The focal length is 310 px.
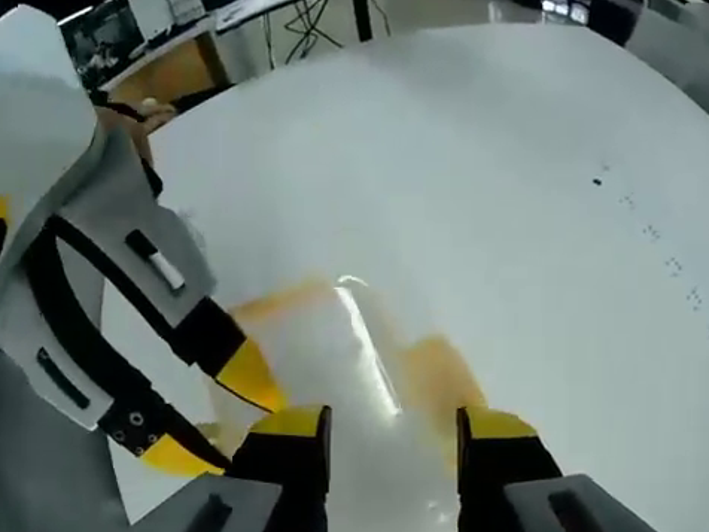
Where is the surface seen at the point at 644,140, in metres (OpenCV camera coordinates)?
(0.416, -0.190, 0.286)

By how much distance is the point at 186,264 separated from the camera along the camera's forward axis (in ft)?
0.290

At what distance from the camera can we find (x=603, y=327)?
0.628 ft

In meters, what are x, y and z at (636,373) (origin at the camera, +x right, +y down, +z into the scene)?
(0.222, 0.087, 0.165)

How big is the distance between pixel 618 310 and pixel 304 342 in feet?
0.862

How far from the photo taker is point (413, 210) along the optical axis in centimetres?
27.8

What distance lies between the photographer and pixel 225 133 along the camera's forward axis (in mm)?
416

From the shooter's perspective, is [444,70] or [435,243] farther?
[444,70]

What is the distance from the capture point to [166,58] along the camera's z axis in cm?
132.2

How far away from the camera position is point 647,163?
26.5cm

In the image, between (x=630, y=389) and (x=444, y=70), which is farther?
(x=444, y=70)

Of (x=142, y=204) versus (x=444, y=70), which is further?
(x=444, y=70)

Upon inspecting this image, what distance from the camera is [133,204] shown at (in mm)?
75

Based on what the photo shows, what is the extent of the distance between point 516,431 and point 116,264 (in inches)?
5.06

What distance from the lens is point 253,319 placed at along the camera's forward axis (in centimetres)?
25.3

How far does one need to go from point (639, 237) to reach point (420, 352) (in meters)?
0.255

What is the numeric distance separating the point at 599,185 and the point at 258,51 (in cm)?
228.0

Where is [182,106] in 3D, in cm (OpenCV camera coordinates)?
(-56.5, -50.6, 81.1)

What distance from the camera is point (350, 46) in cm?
51.5

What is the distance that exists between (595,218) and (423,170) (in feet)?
0.598

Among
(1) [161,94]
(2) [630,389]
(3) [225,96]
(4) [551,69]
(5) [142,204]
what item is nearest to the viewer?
(5) [142,204]

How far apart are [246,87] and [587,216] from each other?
1.883 feet

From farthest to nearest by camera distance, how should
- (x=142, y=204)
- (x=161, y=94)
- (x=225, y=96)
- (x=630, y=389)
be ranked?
(x=161, y=94) > (x=225, y=96) > (x=630, y=389) > (x=142, y=204)
